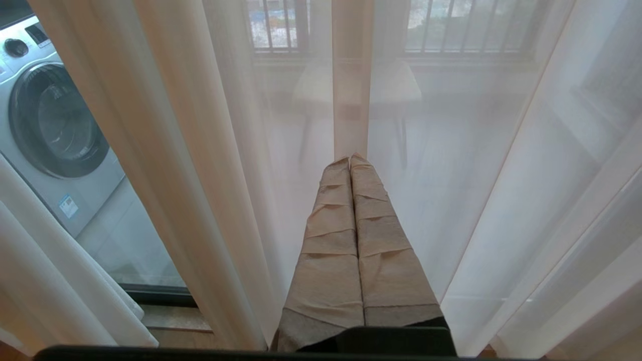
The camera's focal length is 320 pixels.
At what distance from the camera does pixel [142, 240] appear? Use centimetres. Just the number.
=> 120.4
